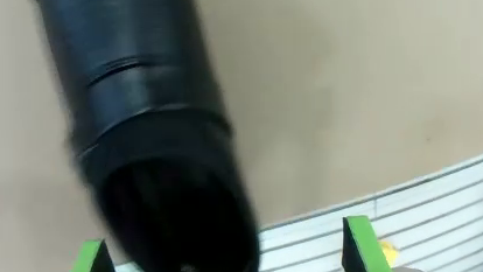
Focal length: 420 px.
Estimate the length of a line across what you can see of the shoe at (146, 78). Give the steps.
Physical span ≈ 6.7 cm
Opposite edges: (67, 101), (209, 61)
Apparent span = √((209 - 67)² + (101 - 61)²) = 148 px
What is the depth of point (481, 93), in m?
0.27
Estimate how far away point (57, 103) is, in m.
0.25
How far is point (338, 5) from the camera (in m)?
0.25
